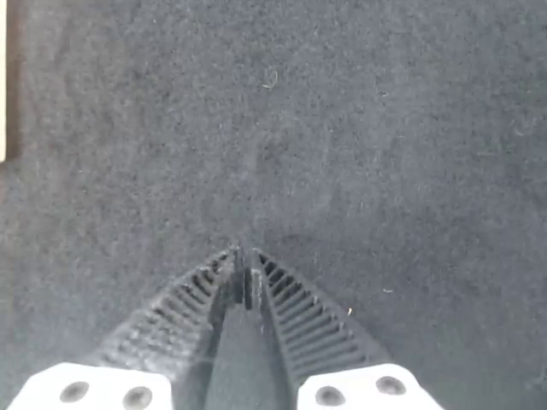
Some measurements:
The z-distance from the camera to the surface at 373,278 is 13.8 centimetres.
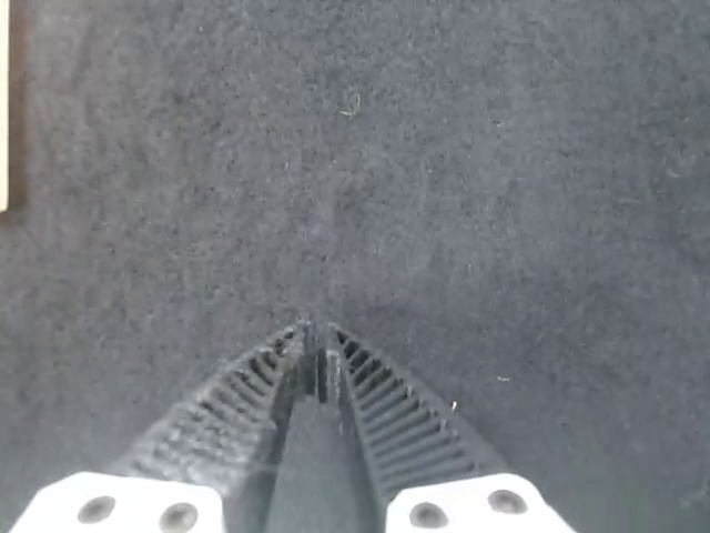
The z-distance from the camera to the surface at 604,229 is 13.1 centimetres.
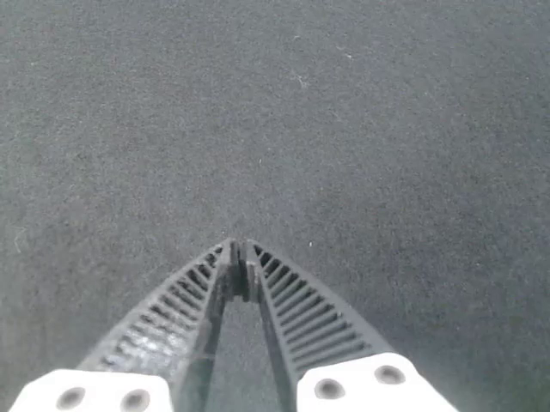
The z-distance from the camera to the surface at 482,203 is 16.9 centimetres.
